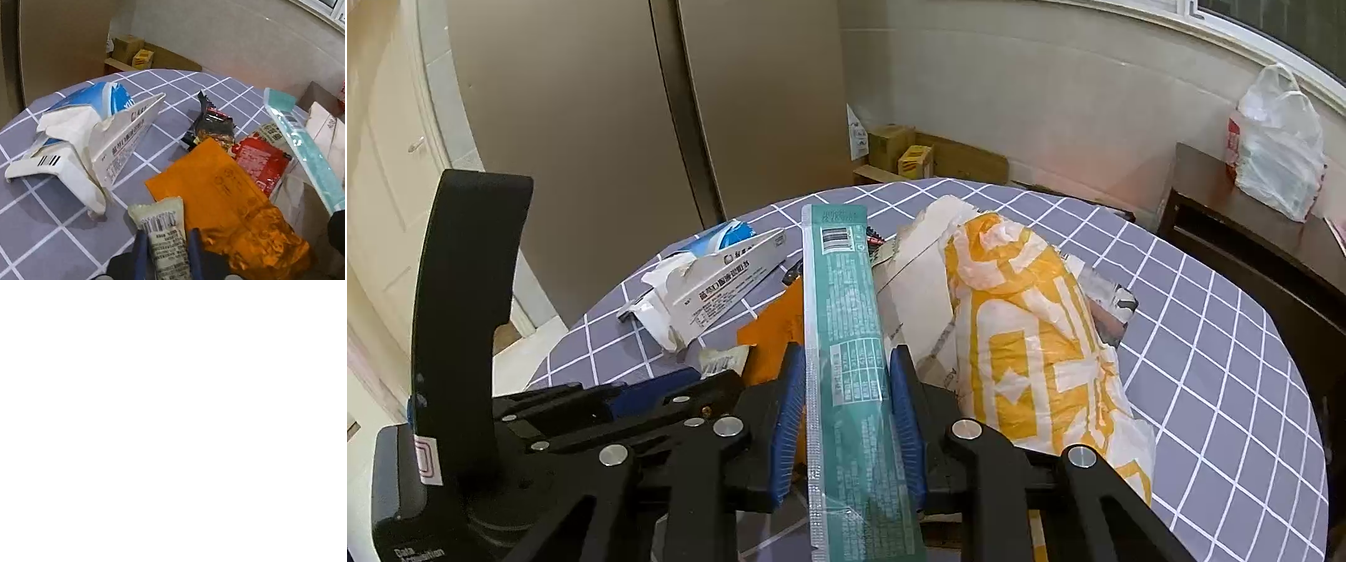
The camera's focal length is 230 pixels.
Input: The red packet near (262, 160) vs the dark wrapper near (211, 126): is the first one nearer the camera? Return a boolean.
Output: true
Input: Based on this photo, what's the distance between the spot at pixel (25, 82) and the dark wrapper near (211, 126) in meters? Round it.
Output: A string stretched from the spot at pixel (25, 82) to the dark wrapper near (211, 126) would measure 0.71 meters.
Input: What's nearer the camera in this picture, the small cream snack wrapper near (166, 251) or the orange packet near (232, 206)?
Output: Of the small cream snack wrapper near (166, 251) and the orange packet near (232, 206), the shallower in depth is the small cream snack wrapper.
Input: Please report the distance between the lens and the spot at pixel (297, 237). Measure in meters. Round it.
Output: The spot at pixel (297, 237) is at a depth of 0.10 meters.
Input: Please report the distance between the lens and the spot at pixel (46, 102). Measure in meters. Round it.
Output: Looking through the camera, the spot at pixel (46, 102) is about 0.19 meters away.
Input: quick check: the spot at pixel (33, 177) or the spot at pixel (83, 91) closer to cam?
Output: Out of the spot at pixel (33, 177) and the spot at pixel (83, 91), closest to the camera is the spot at pixel (33, 177).
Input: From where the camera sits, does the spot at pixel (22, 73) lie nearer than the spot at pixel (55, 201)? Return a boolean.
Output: false
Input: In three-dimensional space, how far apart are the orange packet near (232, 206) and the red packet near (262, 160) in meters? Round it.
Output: The straight-line distance between the orange packet near (232, 206) and the red packet near (262, 160) is 0.04 meters.
